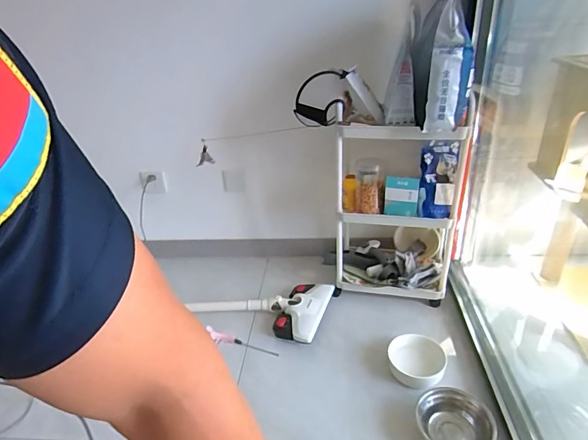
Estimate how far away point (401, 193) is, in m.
1.183
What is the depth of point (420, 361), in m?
1.103
